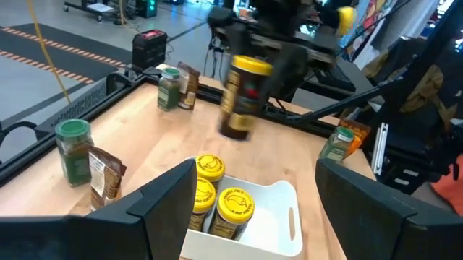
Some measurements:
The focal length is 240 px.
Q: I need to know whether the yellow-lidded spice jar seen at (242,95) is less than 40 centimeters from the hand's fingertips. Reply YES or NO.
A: YES
